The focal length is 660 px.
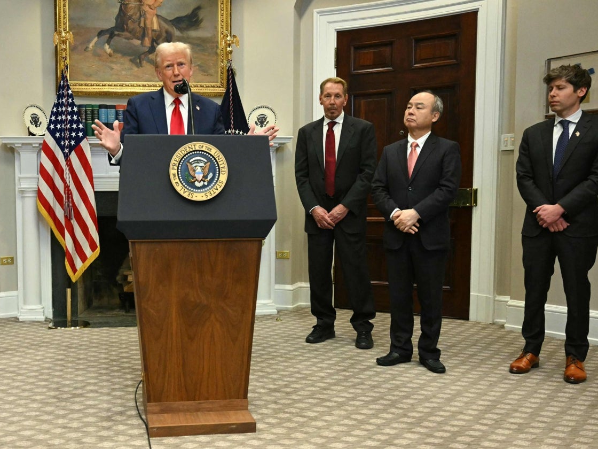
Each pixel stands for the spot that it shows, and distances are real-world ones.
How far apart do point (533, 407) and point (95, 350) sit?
104 inches

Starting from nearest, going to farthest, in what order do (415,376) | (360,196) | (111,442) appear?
(111,442) < (415,376) < (360,196)

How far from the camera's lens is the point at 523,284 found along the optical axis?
490 centimetres

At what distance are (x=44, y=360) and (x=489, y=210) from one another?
3365 millimetres

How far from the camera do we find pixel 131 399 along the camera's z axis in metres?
3.11

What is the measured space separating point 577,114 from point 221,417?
244 cm

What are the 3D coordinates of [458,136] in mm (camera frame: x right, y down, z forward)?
(1272, -701, 5300)

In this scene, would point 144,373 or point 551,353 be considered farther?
point 551,353

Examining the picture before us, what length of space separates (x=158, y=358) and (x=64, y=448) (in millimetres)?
468

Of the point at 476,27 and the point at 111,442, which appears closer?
the point at 111,442

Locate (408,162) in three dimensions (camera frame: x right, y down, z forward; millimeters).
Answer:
(626, -354, 3808)

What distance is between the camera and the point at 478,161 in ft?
17.1

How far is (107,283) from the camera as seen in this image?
19.2 ft

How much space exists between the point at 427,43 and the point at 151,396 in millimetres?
3891

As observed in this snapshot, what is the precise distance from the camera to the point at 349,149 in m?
4.40

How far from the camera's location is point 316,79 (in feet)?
19.0

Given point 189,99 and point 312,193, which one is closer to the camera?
point 189,99

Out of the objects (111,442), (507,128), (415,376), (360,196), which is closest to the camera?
(111,442)

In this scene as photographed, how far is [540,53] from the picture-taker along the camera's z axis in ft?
15.4

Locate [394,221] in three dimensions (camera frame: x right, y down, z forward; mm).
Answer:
(535, -16, 3704)

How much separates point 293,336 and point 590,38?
284 centimetres

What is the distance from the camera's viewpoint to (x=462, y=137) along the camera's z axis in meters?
5.28

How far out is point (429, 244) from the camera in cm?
368
